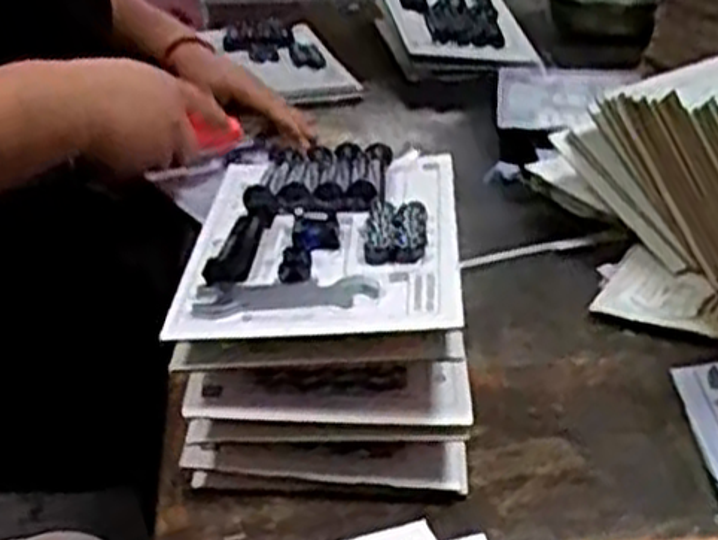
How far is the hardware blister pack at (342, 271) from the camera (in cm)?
61.8
